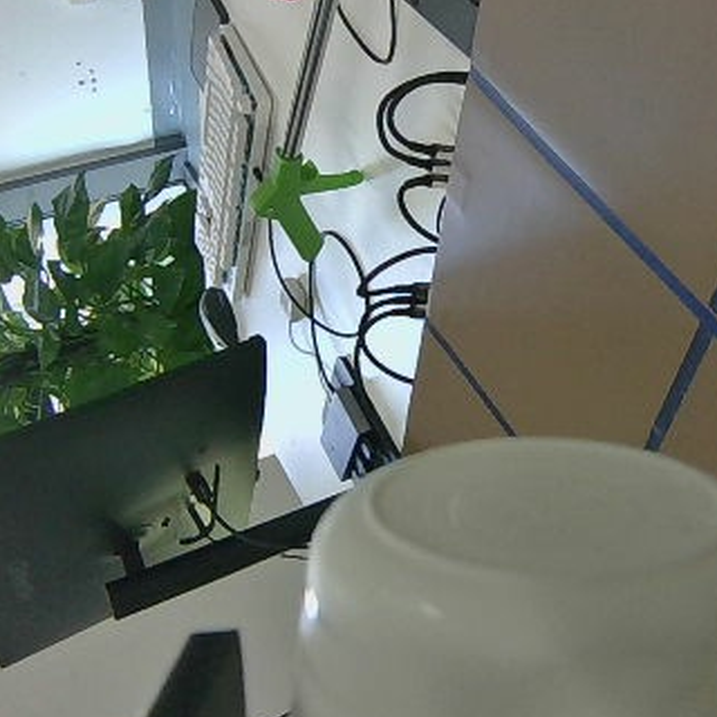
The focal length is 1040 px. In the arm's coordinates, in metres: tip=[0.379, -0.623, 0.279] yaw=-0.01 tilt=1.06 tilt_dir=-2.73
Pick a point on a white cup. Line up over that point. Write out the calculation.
White cup: at (545, 624)
Going straight down, the gripper lands at: (545, 652)
Error right in the picture: about 0.025 m
Error up in the picture: about 0.038 m
Picture right, in the arm's axes = (cos(yaw), sin(yaw)) = (cos(-0.01), sin(-0.01)) = (1.000, -0.010)
Picture up, in the arm's axes = (-sin(yaw), cos(yaw)) = (0.010, 1.000)
Move = error right * picture right + error up * picture up = 0.025 * (1.000, -0.010) + 0.038 * (0.010, 1.000) = (0.025, 0.038) m
Goal = tip + move = (0.379, -0.623) + (0.025, 0.038) = (0.404, -0.585) m
Length of the move = sqrt(0.025^2 + 0.038^2) = 0.045 m
Lined up to begin with (within 0.02 m)? 0.045 >= 0.02, so no
